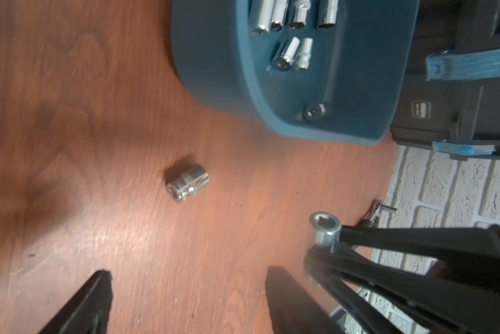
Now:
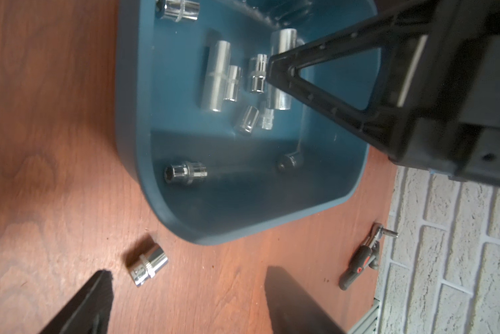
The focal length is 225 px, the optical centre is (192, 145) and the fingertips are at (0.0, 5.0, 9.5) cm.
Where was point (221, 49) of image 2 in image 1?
out of view
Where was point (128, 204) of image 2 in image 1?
[172, 116]
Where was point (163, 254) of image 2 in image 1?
[205, 174]
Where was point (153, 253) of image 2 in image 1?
[194, 172]
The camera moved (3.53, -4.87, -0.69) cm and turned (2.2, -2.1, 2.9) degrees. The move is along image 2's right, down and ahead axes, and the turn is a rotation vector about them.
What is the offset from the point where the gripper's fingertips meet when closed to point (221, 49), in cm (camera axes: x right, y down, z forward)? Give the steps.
In image 1: out of view, so can't triangulate
Estimated depth ≈ 16.2 cm
Right of the camera ≈ 2.1 cm
Down from the camera ≈ -6.5 cm
Offset = (right, down, depth) - fingertips = (2.1, -6.5, 16.2) - (0.0, 5.0, 9.5) = (2.1, -11.5, 6.7) cm
Between the fingers? no
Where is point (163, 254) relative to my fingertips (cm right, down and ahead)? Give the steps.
In image 1: (205, 174)
Lens distortion: small
Corrected for the turn = (205, 174) rotated by (-2.2, 2.1, -2.9) degrees = (215, 182)
Shift in y = 182 - 254 = -72 px
Pixels from centre = 182 - 145 = 37 px
Depth = (focal length × move down - pixels from centre × move ahead) / shift = (225 × (-4.87) - 37 × (-0.69)) / (-72) = (-1095.75 - (-25.53)) / (-72) = -1070.22 / (-72) = 14.9 cm
Right of the camera ≈ -1.9 cm
Down from the camera ≈ 6.8 cm
Offset = (right, down, depth) - fingertips = (-1.9, 6.8, 14.9) - (0.0, 5.0, 9.5) = (-1.9, 1.8, 5.4) cm
Between the fingers? no
